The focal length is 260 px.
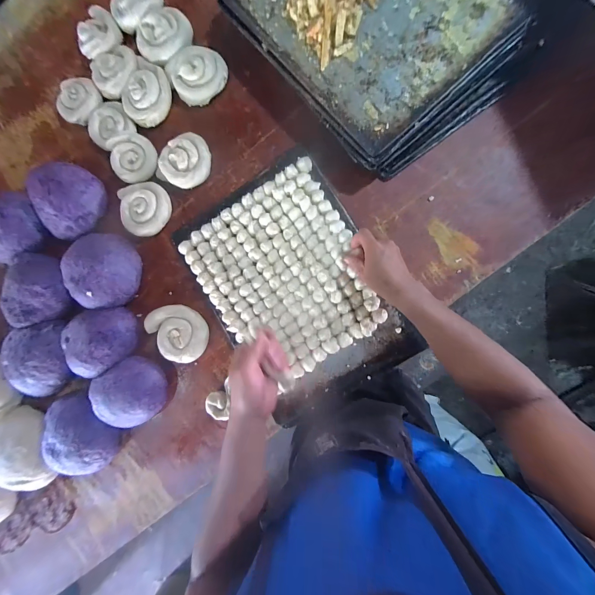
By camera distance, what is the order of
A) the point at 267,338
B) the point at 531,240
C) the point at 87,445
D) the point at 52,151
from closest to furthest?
the point at 267,338
the point at 531,240
the point at 87,445
the point at 52,151

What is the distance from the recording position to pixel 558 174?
1.700 feet

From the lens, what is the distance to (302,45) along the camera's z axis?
0.455 m

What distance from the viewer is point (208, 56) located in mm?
512

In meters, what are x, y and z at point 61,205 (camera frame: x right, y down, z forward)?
(-0.497, -0.194, 0.538)

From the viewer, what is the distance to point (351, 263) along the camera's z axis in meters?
0.469

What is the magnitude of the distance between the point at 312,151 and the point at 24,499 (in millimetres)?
1013

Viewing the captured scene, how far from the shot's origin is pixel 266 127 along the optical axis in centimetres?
52.9

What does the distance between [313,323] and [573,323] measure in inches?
49.14

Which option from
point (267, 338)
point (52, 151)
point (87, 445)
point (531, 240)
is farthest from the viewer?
point (52, 151)

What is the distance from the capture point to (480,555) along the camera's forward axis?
6.73 inches

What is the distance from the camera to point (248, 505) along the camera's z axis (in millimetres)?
335

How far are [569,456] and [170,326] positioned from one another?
594 mm

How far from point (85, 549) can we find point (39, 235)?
0.728 m

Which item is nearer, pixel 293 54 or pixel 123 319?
pixel 293 54

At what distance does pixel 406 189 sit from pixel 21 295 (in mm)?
822

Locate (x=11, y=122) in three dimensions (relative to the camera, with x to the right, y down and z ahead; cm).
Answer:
(-69.5, -42.4, 62.1)

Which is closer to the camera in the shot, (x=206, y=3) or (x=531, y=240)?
(x=531, y=240)

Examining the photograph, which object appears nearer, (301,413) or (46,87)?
(301,413)

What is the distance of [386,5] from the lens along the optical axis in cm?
43.6

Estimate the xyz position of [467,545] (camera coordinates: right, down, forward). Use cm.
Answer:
(11.9, 17.3, 17.8)

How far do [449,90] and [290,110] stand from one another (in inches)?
11.12

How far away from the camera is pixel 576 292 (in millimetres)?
1004
